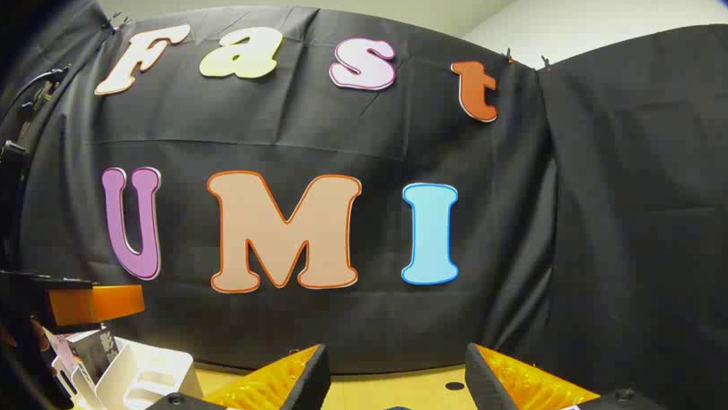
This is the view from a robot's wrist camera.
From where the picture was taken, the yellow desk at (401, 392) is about 0.579 m away.
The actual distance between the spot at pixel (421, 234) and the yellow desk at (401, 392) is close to 0.478 m.
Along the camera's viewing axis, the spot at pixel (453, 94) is 0.785 m out.
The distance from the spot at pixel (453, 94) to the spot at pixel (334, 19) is 0.476 m.
